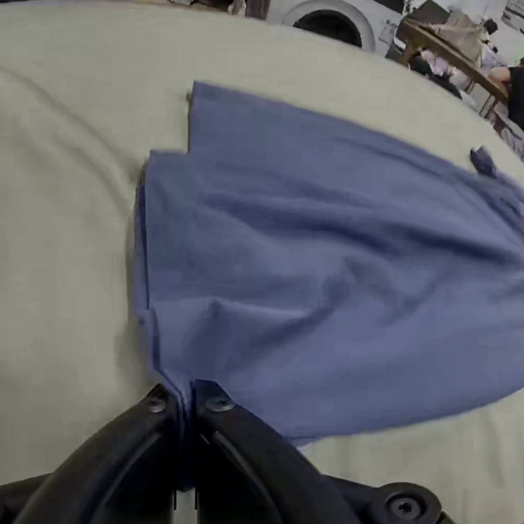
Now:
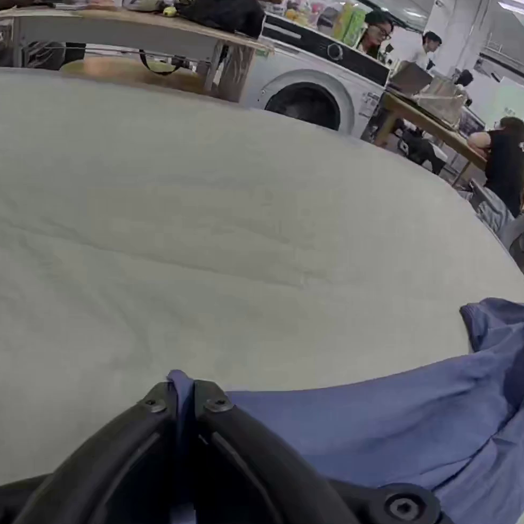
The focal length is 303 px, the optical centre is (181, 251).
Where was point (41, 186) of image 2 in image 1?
[112, 42]
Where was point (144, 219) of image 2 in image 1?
[200, 57]
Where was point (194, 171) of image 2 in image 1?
[234, 43]
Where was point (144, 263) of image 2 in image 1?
[205, 72]
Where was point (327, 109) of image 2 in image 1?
[350, 38]
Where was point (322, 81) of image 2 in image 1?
[341, 9]
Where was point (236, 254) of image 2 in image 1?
[276, 79]
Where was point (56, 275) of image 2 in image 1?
[137, 73]
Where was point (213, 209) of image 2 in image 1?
[253, 59]
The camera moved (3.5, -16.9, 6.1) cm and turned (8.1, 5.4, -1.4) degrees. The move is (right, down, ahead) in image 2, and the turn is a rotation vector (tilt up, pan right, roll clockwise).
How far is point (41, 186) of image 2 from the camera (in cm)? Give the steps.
Same point in image 1: (112, 42)
Lens distortion: too large to triangulate
Depth by eye ≈ 31.9 cm
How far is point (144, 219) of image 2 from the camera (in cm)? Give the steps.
Same point in image 1: (200, 57)
Lens distortion: too large to triangulate
Depth by eye ≈ 31.7 cm
